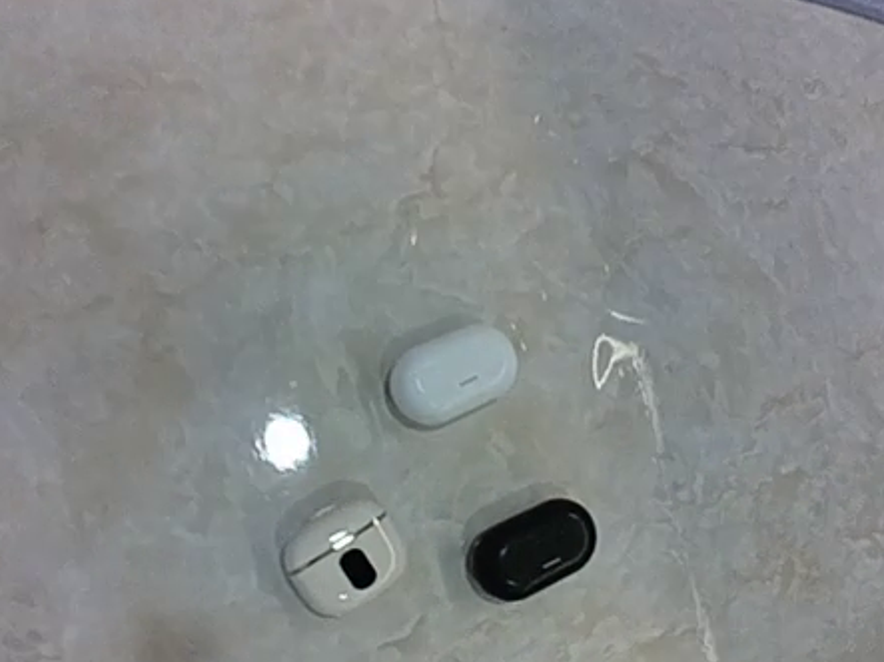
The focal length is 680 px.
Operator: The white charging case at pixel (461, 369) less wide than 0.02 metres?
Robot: nope
